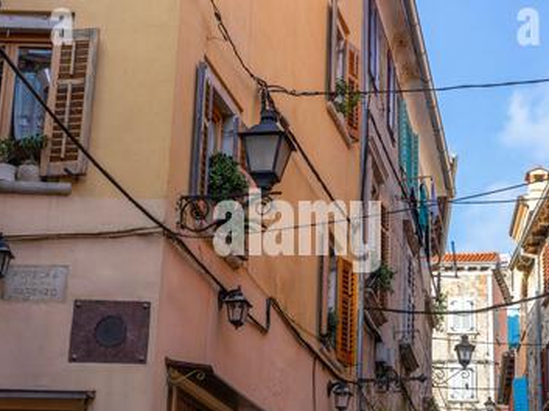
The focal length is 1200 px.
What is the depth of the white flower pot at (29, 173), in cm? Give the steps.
Edges: (16, 172), (39, 172)
Actual span ≈ 20.4 cm
Span in the image = 39 − 16 = 23 px
Depth = focal length × actual span ÷ span in the image = 1200 × 20.4 ÷ 23 = 1064.3 cm
